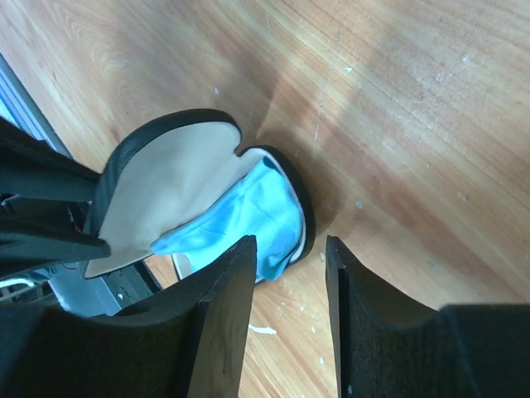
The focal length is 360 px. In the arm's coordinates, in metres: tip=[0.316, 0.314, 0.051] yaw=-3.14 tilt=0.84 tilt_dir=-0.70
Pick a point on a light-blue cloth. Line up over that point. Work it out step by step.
Light-blue cloth: at (257, 211)
Going straight down, the gripper lands at: (333, 221)
Offset right in the picture ≈ -0.039 m
Offset up in the picture ≈ -0.002 m
Picture right, in the arm's axes = (cos(yaw), sin(yaw)) = (cos(-3.14), sin(-3.14)) = (-1.000, -0.002)
Picture up, in the arm's axes = (-sin(yaw), cos(yaw)) = (0.002, -1.000)
Move = offset right · picture right + offset up · picture up = -0.039 · (-1.000, -0.002) + (-0.002) · (0.002, -1.000) = (0.039, 0.002) m
Target = tip + move = (0.316, 0.314) + (0.039, 0.002) = (0.355, 0.316) m
Length of the move = √(0.039² + 0.002²) = 0.039 m
Lined up to begin with (within 0.02 m)? 0.039 ≥ 0.02, so no
